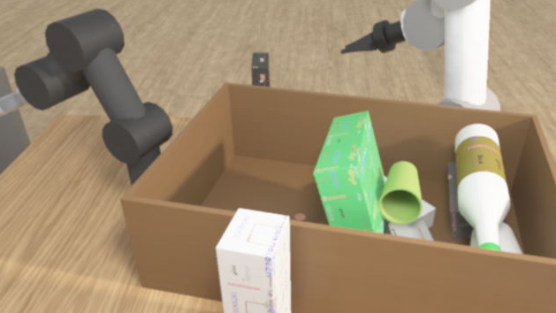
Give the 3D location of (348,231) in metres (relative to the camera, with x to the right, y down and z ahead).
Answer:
(0.089, 0.094, 0.608)

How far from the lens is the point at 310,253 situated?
638 mm

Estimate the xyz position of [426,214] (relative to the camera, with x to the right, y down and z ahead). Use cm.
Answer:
(25.8, 10.0, 82.9)

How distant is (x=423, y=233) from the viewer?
2.431 ft

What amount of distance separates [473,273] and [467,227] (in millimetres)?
240

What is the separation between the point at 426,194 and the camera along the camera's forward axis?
3.086 feet

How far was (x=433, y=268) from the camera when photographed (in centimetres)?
59.7

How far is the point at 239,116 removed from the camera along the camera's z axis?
1.025m

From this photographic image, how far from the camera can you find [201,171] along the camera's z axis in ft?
2.995

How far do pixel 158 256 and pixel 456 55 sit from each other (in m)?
0.661

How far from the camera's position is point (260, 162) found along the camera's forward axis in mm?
1056

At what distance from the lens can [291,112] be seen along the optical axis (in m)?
0.987

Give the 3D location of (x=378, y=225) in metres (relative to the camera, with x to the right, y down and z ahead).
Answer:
(0.149, 0.101, 0.711)

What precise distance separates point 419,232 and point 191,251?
34.5 centimetres

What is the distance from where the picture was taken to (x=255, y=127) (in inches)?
40.53
